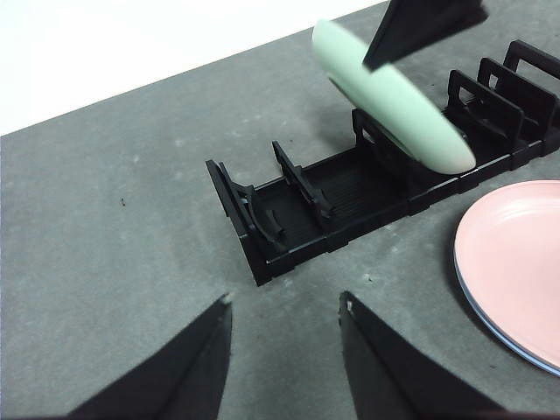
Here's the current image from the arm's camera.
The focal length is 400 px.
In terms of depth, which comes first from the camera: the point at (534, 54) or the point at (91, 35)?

the point at (534, 54)

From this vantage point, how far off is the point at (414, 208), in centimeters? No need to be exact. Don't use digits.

forty-two centimetres

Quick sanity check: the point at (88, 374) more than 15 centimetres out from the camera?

yep

